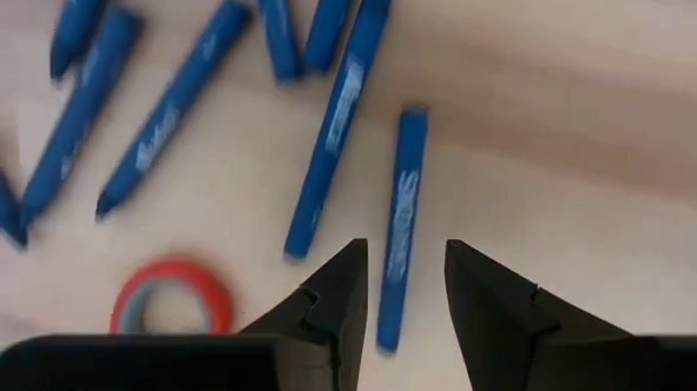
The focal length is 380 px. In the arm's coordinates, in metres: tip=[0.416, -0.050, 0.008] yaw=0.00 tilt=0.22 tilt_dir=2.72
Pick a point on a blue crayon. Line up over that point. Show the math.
Blue crayon: at (109, 54)
Where the gripper would land: (413, 244)
Gap right in the picture: about -0.091 m
Gap up in the picture: about 0.056 m
Picture right, in the arm's axes = (cos(yaw), sin(yaw)) = (cos(0.00), sin(0.00)) = (1.000, 0.000)
Picture up, in the arm's axes = (-sin(yaw), cos(yaw)) = (0.000, 1.000)
Move = gap right * picture right + gap up * picture up = -0.091 * (1.000, 0.000) + 0.056 * (0.000, 1.000) = (-0.091, 0.056) m
Target = tip + move = (0.416, -0.050) + (-0.091, 0.056) = (0.325, 0.006) m
Length of the move = sqrt((-0.091)^2 + 0.056^2) = 0.107 m
Lined up before moving (within 0.02 m)? 0.107 >= 0.02, so no
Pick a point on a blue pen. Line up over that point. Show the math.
Blue pen: at (231, 17)
Where the gripper would land: (413, 244)
Gap right in the picture: about -0.051 m
Gap up in the picture: about 0.065 m
Picture right, in the arm's axes = (cos(yaw), sin(yaw)) = (cos(0.00), sin(0.00)) = (1.000, 0.000)
Picture up, in the arm's axes = (-sin(yaw), cos(yaw)) = (0.000, 1.000)
Move = gap right * picture right + gap up * picture up = -0.051 * (1.000, 0.000) + 0.065 * (0.000, 1.000) = (-0.051, 0.065) m
Target = tip + move = (0.416, -0.050) + (-0.051, 0.065) = (0.365, 0.015) m
Length of the move = sqrt((-0.051)^2 + 0.065^2) = 0.083 m
Lined up before moving (within 0.02 m)? 0.083 >= 0.02, so no
